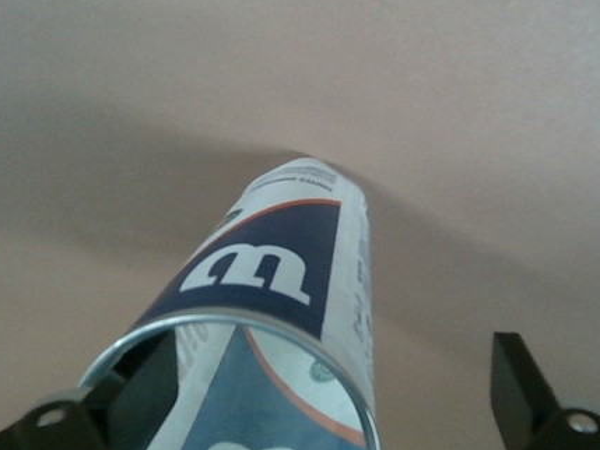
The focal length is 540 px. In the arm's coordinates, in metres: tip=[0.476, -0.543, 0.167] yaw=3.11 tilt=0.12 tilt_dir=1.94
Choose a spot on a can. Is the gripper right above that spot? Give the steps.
Can: at (267, 309)
Where the gripper would land: (338, 203)
Error right in the picture ≈ -0.015 m
Error up in the picture ≈ 0.033 m (measured parallel to the ground, though from here the point appears below the landing spot)
Picture right, in the arm's axes = (cos(yaw), sin(yaw)) = (cos(3.11), sin(3.11)) = (-1.000, 0.032)
Picture up, in the arm's axes = (-sin(yaw), cos(yaw)) = (-0.032, -1.000)
Move = error right × picture right + error up × picture up = -0.015 × (-1.000, 0.032) + 0.033 × (-0.032, -1.000) = (0.014, -0.033) m
New position = tip + move = (0.476, -0.543) + (0.014, -0.033) = (0.490, -0.576) m
Distance to move = √(0.014² + (-0.033)²) = 0.036 m
Lined up (within 0.02 m)? 0.036 ≥ 0.02, so no
